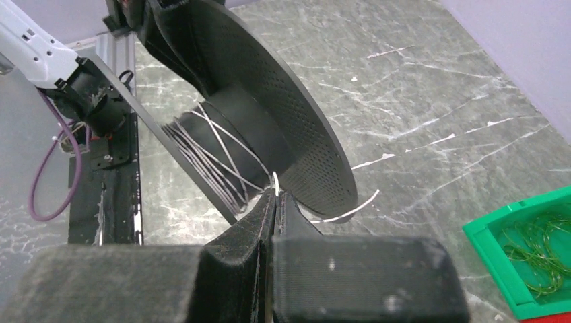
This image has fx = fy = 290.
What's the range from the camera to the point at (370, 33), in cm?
Approx. 63.4 centimetres

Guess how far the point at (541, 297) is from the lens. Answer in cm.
Approx. 37.1 centimetres

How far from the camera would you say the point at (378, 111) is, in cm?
Approx. 53.7 centimetres

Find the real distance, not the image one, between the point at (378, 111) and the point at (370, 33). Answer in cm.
Approx. 21.1 centimetres

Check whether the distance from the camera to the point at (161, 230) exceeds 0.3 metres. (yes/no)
Yes

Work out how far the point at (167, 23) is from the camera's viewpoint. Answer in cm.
Approx. 17.5 centimetres

